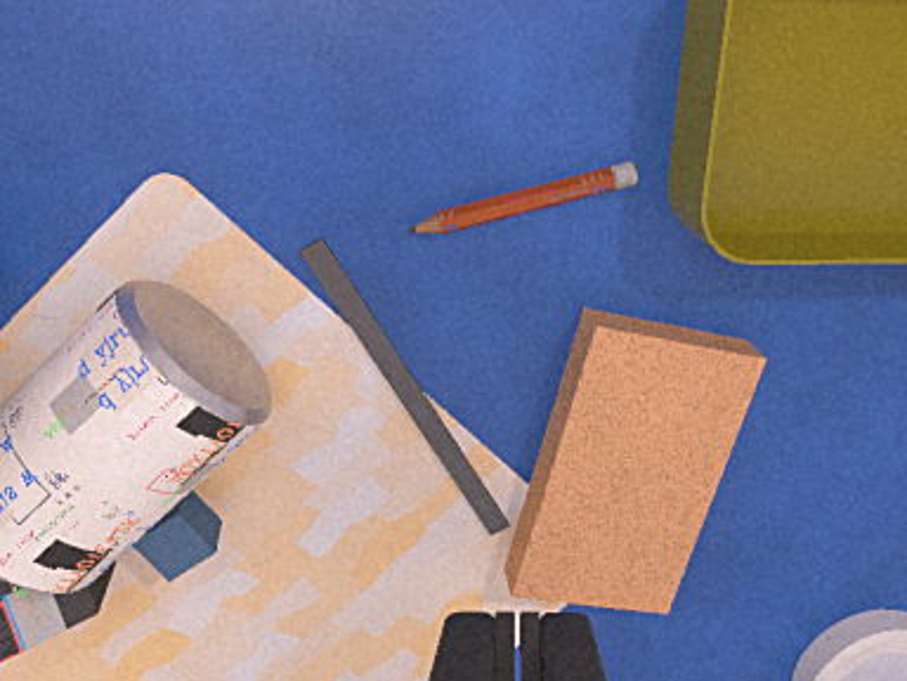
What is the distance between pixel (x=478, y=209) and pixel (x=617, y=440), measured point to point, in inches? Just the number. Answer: 4.9
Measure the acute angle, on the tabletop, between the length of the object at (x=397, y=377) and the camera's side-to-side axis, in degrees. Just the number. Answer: 61
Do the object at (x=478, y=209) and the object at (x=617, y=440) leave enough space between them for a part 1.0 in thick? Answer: yes
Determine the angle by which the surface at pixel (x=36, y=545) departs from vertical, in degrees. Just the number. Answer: 85
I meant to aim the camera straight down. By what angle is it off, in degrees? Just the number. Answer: 23
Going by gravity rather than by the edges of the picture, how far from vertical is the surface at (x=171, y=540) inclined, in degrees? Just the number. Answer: 90
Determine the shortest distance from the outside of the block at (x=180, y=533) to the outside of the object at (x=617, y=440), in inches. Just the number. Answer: 5.5
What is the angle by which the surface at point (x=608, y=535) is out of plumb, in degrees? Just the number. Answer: 90
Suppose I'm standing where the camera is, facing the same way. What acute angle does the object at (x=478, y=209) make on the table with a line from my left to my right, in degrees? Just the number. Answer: 14
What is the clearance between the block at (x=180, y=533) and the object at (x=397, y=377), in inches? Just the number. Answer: 4.0
